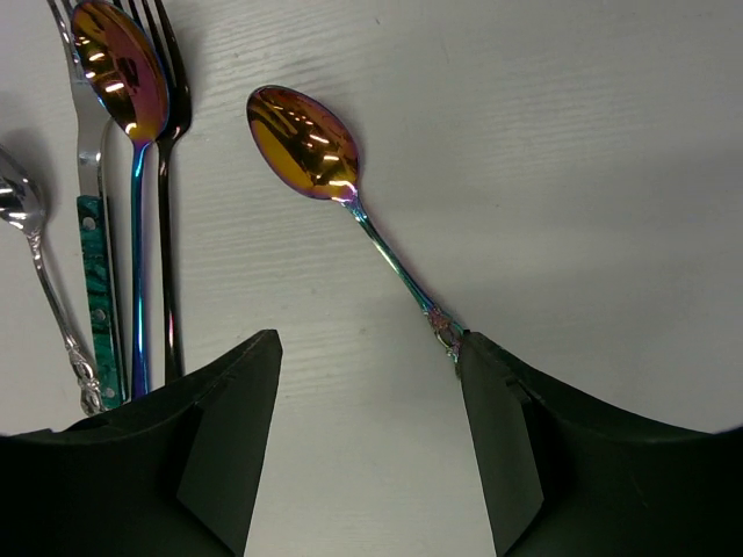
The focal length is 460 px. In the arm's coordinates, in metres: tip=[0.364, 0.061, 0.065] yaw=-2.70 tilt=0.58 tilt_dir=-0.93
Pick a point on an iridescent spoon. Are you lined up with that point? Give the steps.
Iridescent spoon: at (305, 144)
Spot straight below the gripper: (387, 284)
Error right in the picture ≈ -0.029 m
Error up in the picture ≈ 0.061 m
Picture right, in the arm's axes = (cos(yaw), sin(yaw)) = (cos(-2.70), sin(-2.70)) = (-0.904, -0.427)
Picture up, in the arm's axes = (-sin(yaw), cos(yaw)) = (0.427, -0.904)
Move = error right × picture right + error up × picture up = -0.029 × (-0.904, -0.427) + 0.061 × (0.427, -0.904) = (0.052, -0.043) m
Target = tip + move = (0.364, 0.061) + (0.052, -0.043) = (0.416, 0.018) m
Length of the move = √(0.052² + (-0.043)²) = 0.067 m
Lined up (within 0.02 m)? 0.067 ≥ 0.02, so no
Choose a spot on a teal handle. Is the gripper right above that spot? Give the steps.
Teal handle: at (91, 209)
Spot straight below the gripper: (387, 284)
Error right in the picture ≈ -0.134 m
Error up in the picture ≈ 0.036 m
Picture right, in the arm's axes = (cos(yaw), sin(yaw)) = (cos(-2.70), sin(-2.70)) = (-0.904, -0.427)
Picture up, in the arm's axes = (-sin(yaw), cos(yaw)) = (0.427, -0.904)
Move = error right × picture right + error up × picture up = -0.134 × (-0.904, -0.427) + 0.036 × (0.427, -0.904) = (0.137, 0.025) m
Target = tip + move = (0.364, 0.061) + (0.137, 0.025) = (0.501, 0.086) m
Length of the move = √(0.137² + 0.025²) = 0.139 m
Lined up (within 0.02 m)? 0.139 ≥ 0.02, so no
